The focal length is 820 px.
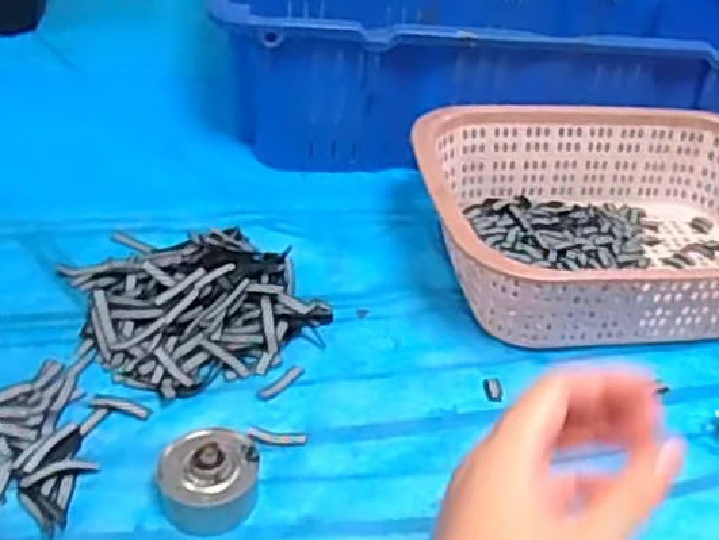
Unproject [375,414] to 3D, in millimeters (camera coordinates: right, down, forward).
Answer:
(13, 108, 609)

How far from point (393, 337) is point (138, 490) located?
0.748 feet

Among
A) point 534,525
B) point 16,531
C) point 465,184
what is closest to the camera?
point 534,525

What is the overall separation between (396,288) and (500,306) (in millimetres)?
117

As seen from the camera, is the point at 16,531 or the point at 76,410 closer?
the point at 16,531

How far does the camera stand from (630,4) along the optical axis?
1.161 meters

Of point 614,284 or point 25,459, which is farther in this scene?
point 614,284

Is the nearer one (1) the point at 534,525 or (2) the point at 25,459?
(1) the point at 534,525

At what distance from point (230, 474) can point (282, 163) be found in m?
0.415

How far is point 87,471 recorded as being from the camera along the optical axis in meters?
0.554

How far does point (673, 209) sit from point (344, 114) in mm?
362

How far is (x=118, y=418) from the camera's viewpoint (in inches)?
23.24

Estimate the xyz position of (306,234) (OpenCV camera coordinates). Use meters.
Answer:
(-0.048, -0.033, 0.775)

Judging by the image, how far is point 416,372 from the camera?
25.27 inches

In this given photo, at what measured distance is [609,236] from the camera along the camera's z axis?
78.7cm

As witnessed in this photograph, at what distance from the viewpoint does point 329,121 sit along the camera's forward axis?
0.833 metres

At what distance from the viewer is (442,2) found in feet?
3.839

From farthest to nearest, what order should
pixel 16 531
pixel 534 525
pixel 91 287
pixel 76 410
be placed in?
pixel 91 287, pixel 76 410, pixel 16 531, pixel 534 525

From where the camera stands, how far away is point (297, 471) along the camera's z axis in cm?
56.3

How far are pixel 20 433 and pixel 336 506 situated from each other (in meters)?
0.214

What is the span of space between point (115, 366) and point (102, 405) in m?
0.041

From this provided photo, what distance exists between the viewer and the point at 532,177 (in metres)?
0.816

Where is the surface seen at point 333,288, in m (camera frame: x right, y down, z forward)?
(-0.021, 0.016, 0.714)
